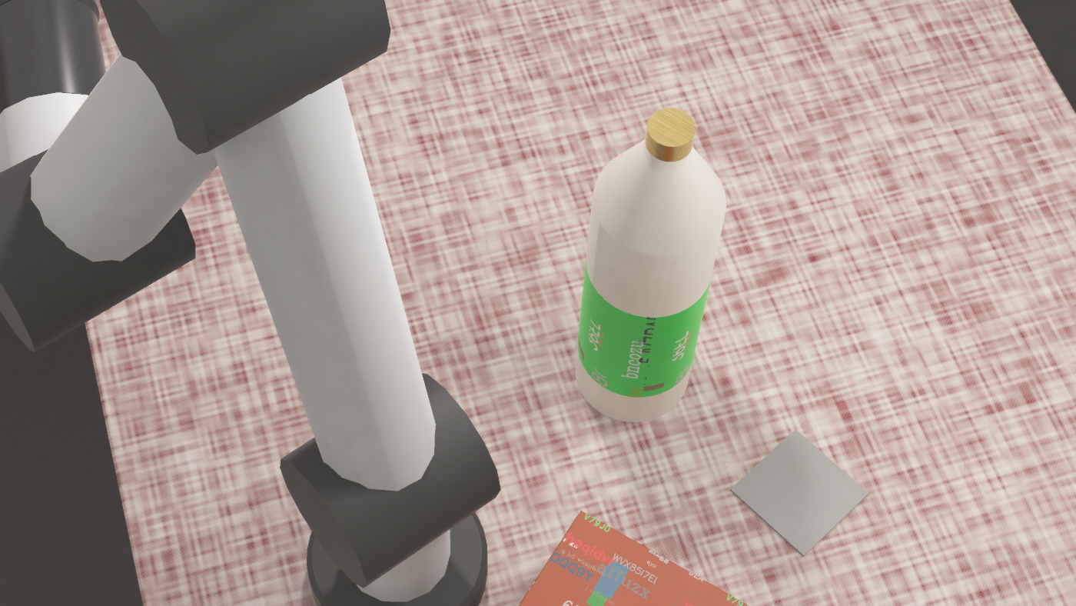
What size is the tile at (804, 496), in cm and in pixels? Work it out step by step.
True span ≈ 7.2 cm
Edge pixels: (763, 459), (835, 524)
Span in pixels = √((835 - 763)² + (524 - 459)²) = 97 px
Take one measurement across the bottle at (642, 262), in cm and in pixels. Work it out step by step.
True span ≈ 8.4 cm
Edge pixels: (587, 252), (710, 276)
Span in pixels = √((710 - 587)² + (276 - 252)²) = 125 px
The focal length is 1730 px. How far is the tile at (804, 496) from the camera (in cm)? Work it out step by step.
Distance from the camera = focal length × true span / span in pixels = 1730 × 7.2 / 97 = 128.4 cm
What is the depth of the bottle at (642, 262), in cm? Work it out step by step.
Distance from the camera = focal length × true span / span in pixels = 1730 × 8.4 / 125 = 116.3 cm
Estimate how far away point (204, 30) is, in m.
0.789
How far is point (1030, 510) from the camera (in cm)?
128.6
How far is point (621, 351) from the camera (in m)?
1.228
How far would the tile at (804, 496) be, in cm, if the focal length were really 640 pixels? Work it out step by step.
Distance from the camera = focal length × true span / span in pixels = 640 × 7.2 / 97 = 47.5 cm
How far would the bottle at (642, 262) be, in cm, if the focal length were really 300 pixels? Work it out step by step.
Distance from the camera = focal length × true span / span in pixels = 300 × 8.4 / 125 = 20.2 cm
